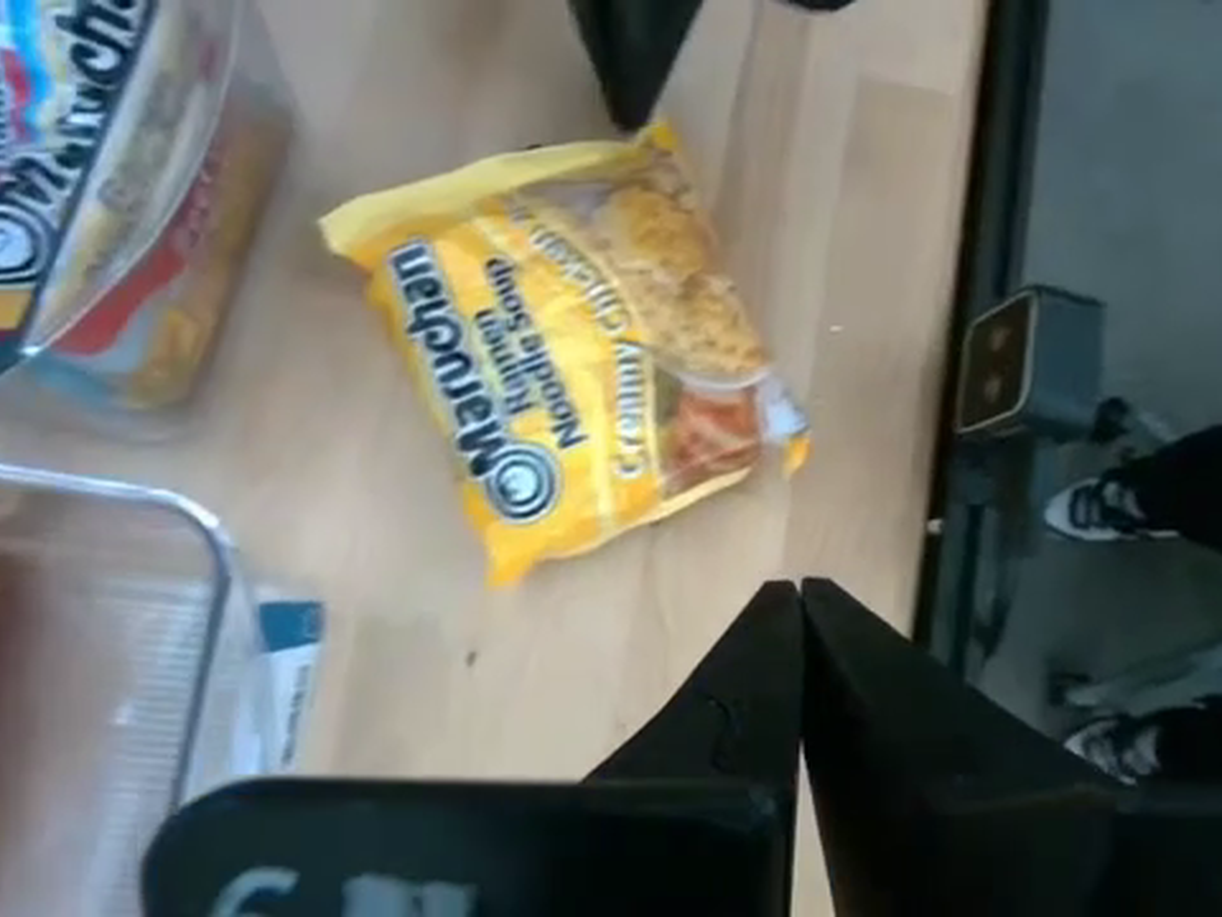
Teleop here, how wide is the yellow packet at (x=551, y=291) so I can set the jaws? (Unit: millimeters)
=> 101
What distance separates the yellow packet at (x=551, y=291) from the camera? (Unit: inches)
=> 9.8
